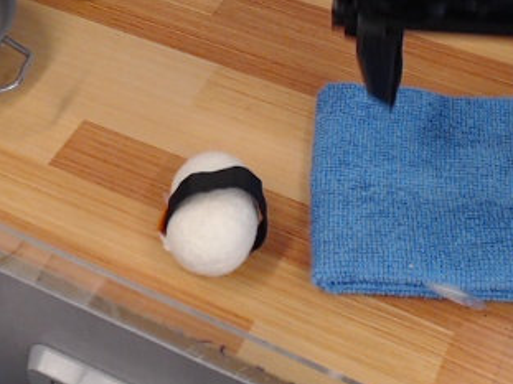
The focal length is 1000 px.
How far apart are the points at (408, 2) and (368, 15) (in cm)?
1.9
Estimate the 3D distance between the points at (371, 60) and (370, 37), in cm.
1.3
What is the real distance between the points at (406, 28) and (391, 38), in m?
0.01
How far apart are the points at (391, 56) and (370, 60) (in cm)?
0.8
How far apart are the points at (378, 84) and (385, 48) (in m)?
0.02
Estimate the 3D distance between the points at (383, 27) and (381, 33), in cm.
0.3
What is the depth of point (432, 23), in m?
0.38
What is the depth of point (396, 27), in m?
0.37
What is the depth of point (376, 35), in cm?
37.2
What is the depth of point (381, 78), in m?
0.39
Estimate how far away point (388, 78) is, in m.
0.39
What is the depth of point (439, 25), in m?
0.38
